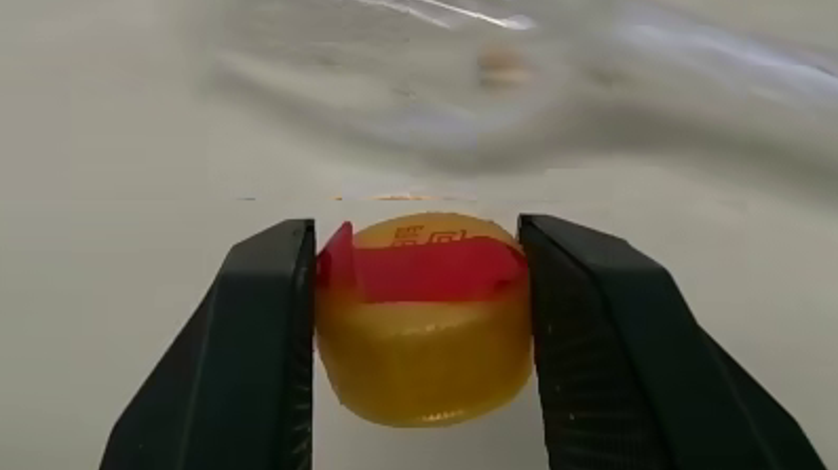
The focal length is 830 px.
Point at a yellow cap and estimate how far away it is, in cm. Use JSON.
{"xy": [423, 346], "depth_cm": 8.6}
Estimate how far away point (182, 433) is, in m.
0.064
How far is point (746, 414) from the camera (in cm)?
6.4
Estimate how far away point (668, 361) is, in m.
0.067
